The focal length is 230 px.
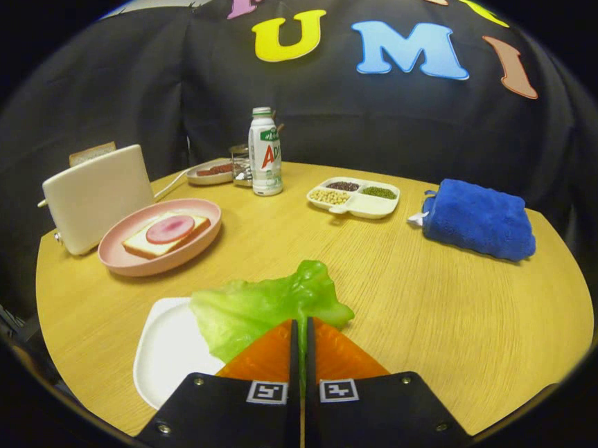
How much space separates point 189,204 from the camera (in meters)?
0.386

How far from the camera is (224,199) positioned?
480mm

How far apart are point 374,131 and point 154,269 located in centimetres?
74.0

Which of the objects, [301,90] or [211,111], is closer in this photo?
[301,90]

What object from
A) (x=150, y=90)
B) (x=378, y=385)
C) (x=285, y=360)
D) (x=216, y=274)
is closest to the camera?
(x=378, y=385)

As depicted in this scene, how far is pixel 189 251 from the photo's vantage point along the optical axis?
25.8 cm

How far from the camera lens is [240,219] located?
38.7cm

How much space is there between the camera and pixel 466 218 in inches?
10.10

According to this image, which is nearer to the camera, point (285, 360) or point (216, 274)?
point (285, 360)

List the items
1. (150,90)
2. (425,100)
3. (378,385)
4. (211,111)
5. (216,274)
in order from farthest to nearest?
(211,111), (150,90), (425,100), (216,274), (378,385)

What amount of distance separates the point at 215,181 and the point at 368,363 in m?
0.597

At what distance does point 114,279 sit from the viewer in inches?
9.47

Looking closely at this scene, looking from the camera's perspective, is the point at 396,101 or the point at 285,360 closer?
the point at 285,360

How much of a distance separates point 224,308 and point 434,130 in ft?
2.499

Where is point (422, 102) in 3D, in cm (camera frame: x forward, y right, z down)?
(55.5, 39.5, -46.0)

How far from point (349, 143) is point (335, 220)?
48.9cm

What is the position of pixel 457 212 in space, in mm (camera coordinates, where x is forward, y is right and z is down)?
(262, 222, -21)

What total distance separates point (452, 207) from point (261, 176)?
1.182 feet

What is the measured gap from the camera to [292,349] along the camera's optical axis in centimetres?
9.8

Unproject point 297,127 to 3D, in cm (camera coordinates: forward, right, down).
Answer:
(80.0, -0.7, -42.5)

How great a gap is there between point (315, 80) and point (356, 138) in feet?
1.093

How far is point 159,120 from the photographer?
2.633 feet

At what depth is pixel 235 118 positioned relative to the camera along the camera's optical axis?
36.94 inches
